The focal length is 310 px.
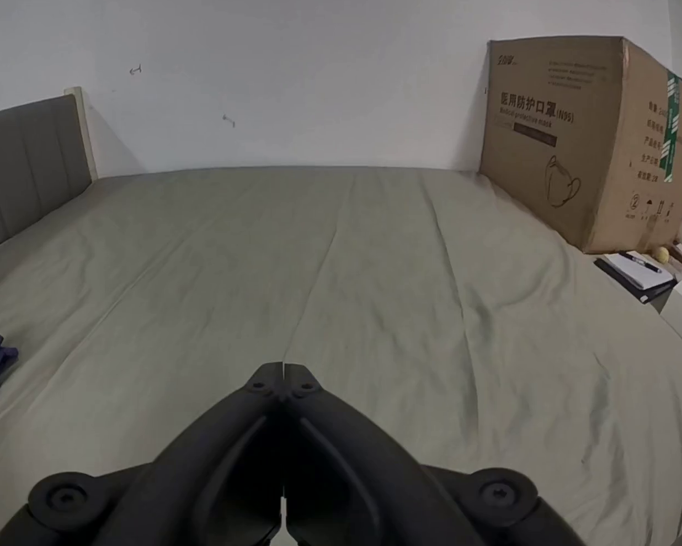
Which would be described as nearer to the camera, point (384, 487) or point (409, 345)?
point (384, 487)

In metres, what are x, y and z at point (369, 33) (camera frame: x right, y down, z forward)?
(0.130, -0.756, 0.819)

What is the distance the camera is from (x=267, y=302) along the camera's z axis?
0.431 meters

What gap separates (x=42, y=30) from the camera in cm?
55.3

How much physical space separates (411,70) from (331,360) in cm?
97.5

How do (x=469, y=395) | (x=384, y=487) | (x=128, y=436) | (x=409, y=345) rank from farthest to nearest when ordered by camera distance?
(x=409, y=345) > (x=469, y=395) > (x=128, y=436) > (x=384, y=487)

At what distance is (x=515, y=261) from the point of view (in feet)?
1.845

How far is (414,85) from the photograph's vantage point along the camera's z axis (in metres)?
0.931

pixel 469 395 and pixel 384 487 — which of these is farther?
pixel 469 395

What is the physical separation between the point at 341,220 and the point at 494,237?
34.1cm

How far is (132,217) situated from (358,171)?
692 millimetres

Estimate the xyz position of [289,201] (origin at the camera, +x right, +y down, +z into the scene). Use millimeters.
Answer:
(-123, -176, 750)

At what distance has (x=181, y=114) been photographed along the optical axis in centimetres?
88.8

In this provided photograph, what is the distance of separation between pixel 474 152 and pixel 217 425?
1251mm

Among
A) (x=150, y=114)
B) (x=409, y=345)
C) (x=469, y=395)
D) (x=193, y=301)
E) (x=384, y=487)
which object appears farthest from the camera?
(x=150, y=114)

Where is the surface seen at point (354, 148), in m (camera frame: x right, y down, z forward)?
(0.057, -0.428, 1.035)

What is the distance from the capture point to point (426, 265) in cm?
53.7

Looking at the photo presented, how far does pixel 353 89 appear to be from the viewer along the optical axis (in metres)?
0.922

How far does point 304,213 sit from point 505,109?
0.784 m

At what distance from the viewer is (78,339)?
317mm

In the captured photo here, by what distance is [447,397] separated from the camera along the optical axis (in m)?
0.320

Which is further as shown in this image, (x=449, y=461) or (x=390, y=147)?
(x=390, y=147)

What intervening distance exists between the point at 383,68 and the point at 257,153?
52.6 cm
